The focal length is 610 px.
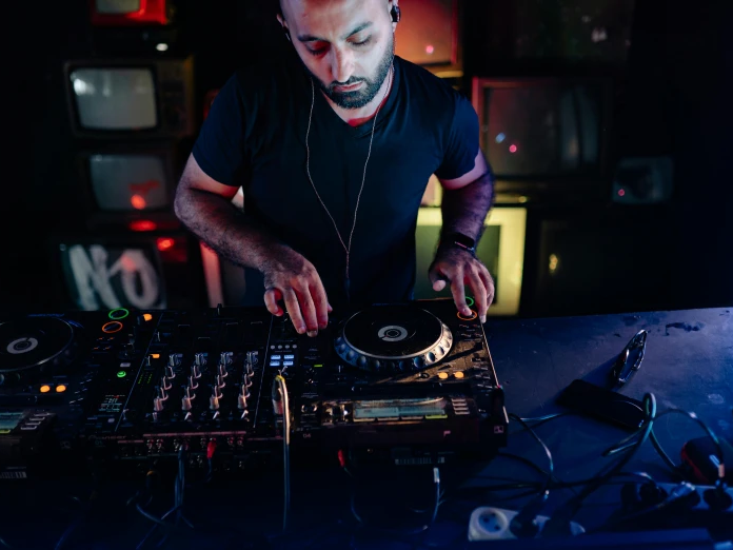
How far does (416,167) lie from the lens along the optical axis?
1947mm

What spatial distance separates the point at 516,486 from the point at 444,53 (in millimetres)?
2129

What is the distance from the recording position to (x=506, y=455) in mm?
1261

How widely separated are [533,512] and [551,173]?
2.16 meters

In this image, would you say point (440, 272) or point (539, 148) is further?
point (539, 148)

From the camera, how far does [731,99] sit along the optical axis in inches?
119

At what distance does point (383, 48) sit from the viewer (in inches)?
66.8

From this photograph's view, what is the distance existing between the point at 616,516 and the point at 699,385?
1.66 ft

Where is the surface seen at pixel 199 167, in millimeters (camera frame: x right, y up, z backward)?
(-522, 338, -1909)

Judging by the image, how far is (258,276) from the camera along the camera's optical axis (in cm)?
211

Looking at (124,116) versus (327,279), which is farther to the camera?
(124,116)

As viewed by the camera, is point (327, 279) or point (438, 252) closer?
point (438, 252)

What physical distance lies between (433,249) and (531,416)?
1.89 metres

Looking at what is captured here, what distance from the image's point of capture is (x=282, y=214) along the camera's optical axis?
6.33 ft

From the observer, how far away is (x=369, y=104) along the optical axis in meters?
1.83

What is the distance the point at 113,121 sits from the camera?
2.89 metres

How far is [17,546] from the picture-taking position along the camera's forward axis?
1.09 m

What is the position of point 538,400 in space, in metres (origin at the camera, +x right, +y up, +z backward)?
(0.40, -0.29, -1.42)

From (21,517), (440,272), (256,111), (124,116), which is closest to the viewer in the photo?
(21,517)

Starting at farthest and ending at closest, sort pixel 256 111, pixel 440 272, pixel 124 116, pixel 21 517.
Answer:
pixel 124 116, pixel 256 111, pixel 440 272, pixel 21 517

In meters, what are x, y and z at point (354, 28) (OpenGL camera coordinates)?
(-0.03, 0.64, -1.59)

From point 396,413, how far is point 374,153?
0.98m

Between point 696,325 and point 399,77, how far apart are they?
1.14 m
